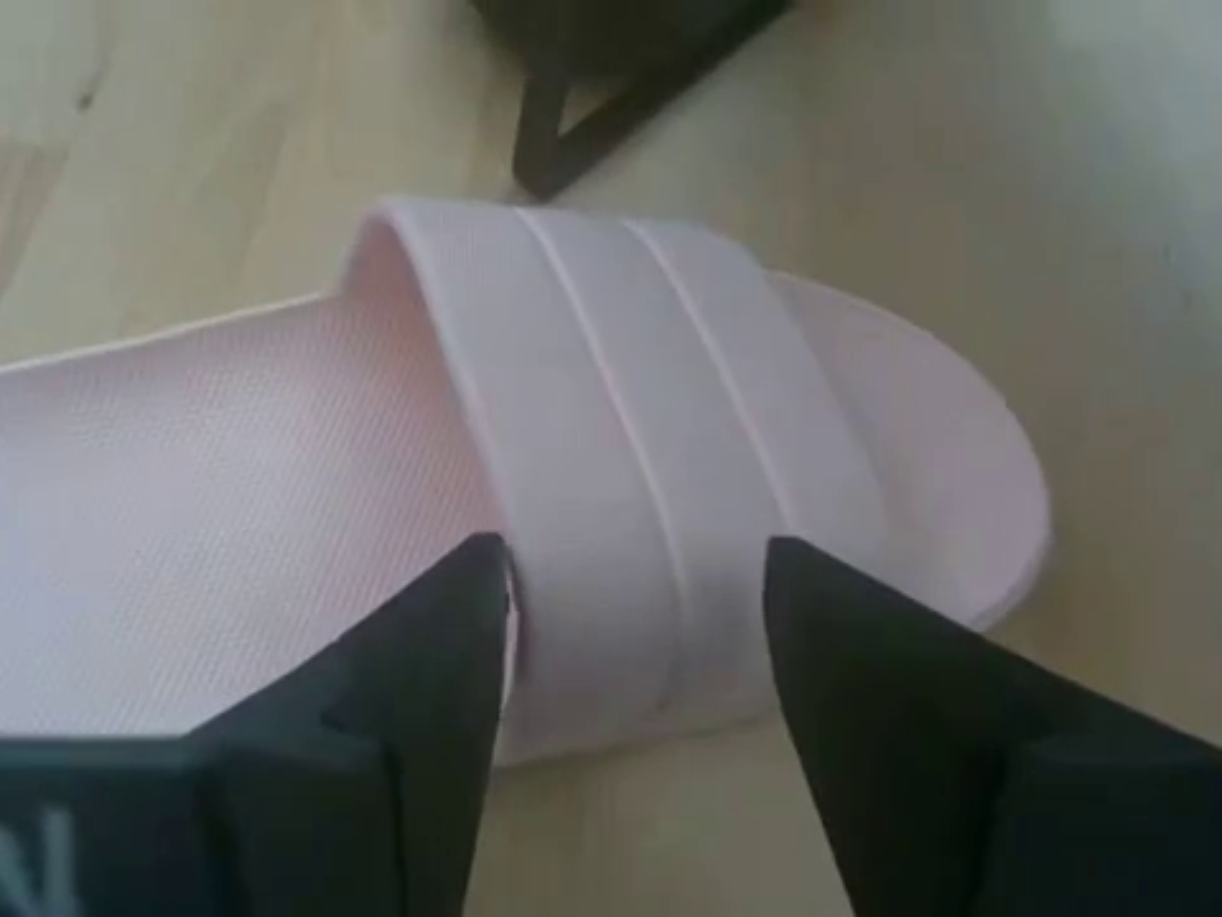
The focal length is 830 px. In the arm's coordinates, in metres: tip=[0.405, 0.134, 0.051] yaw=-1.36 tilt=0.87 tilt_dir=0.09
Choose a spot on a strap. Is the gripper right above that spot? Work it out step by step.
Strap: pixel (650, 406)
Spot straight below the gripper: (641, 594)
Gap right in the picture ≈ 0.002 m
Gap up in the picture ≈ 0.026 m
Picture right, in the arm's axes = (cos(yaw), sin(yaw)) = (cos(-1.36), sin(-1.36)) = (0.209, -0.978)
Picture up, in the arm's axes = (-sin(yaw), cos(yaw)) = (0.978, 0.209)
Move = gap right * picture right + gap up * picture up = 0.002 * (0.209, -0.978) + 0.026 * (0.978, 0.209) = (0.026, 0.003) m
Goal = tip + move = (0.405, 0.134) + (0.026, 0.003) = (0.431, 0.137) m
Distance to move = sqrt(0.026^2 + 0.003^2) = 0.026 m
Lined up (within 0.02 m)? 0.026 >= 0.02, so no
